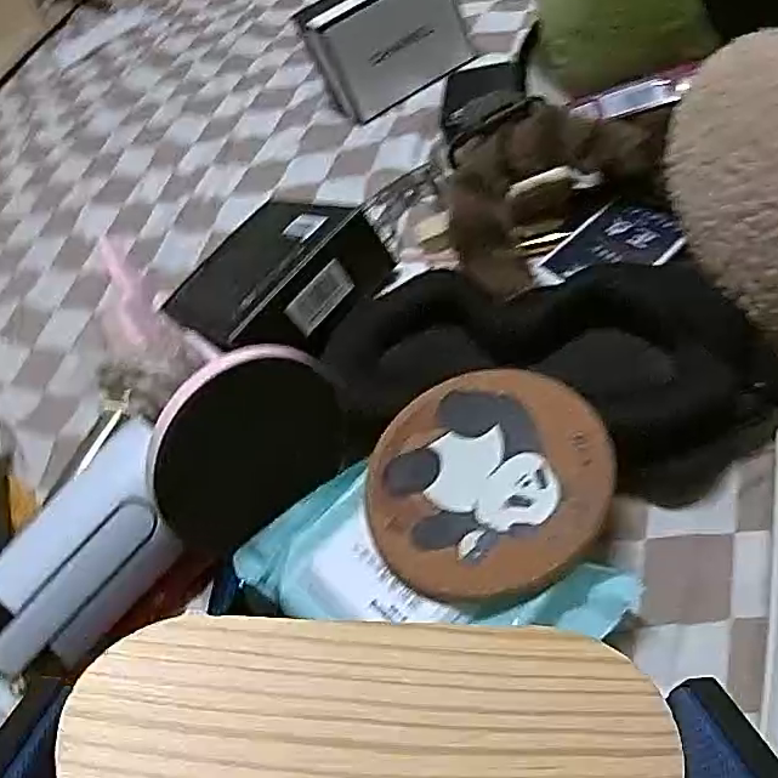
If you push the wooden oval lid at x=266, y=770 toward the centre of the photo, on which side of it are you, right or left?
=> left
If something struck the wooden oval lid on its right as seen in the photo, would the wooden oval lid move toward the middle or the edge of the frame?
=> the edge
